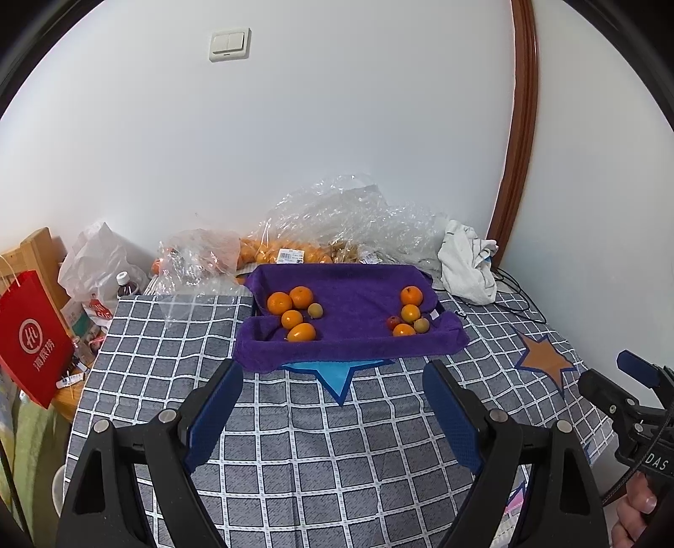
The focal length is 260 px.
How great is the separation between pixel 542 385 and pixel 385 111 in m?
0.670

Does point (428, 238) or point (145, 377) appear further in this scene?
point (428, 238)

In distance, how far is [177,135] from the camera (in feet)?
1.444

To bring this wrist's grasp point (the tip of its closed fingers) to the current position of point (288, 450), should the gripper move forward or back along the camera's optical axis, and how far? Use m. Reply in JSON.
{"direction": "forward", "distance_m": 0.116}

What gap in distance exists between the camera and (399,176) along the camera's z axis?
60.3cm

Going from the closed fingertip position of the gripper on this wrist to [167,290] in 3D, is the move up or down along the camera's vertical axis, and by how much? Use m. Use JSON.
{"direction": "up", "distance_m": 0.039}

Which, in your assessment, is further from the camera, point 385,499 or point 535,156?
point 535,156

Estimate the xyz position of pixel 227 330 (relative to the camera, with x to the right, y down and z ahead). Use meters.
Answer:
(-0.169, 0.061, 0.387)

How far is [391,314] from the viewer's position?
453mm

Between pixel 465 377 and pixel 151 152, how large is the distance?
0.801m

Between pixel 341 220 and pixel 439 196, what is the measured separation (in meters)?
0.302

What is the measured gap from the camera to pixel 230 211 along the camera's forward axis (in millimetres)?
576

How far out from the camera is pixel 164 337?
1.169ft

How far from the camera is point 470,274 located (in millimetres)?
491

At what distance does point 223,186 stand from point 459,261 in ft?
1.872

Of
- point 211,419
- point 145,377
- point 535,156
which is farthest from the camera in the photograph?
point 535,156

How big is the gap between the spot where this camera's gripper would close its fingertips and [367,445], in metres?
0.200

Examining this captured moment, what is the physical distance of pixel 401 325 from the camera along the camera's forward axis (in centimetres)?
40.2

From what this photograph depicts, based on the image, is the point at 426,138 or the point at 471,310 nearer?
the point at 471,310

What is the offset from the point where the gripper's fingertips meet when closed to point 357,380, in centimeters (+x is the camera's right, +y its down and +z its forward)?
(3.5, 8.8, 21.7)

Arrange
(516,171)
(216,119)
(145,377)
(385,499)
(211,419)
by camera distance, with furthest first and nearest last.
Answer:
(516,171) → (216,119) → (145,377) → (385,499) → (211,419)

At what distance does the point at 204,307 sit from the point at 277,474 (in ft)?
1.015

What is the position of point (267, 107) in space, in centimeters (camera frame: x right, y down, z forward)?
(-14.7, -41.2, 45.5)

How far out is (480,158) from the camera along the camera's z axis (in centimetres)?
59.4

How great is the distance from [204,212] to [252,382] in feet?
1.483

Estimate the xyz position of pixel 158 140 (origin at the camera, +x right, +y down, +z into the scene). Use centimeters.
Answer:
(-41.6, -36.2, 43.1)

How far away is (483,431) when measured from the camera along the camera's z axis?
0.205ft
